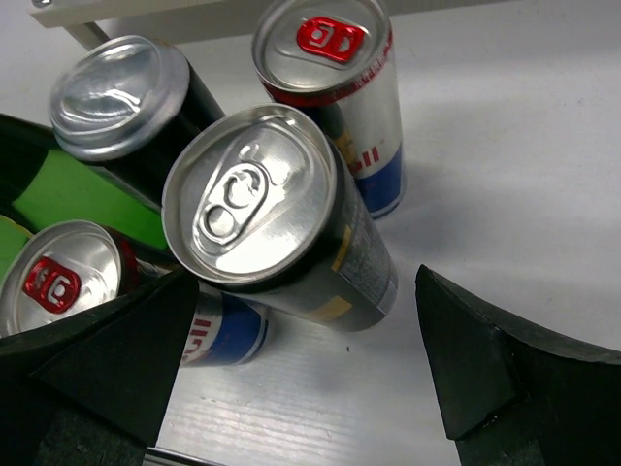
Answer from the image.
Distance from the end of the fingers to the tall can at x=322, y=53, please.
roughly 3.3 inches
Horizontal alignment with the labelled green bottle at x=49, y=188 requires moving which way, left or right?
My answer: left.
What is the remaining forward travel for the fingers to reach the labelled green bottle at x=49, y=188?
1.6 inches.
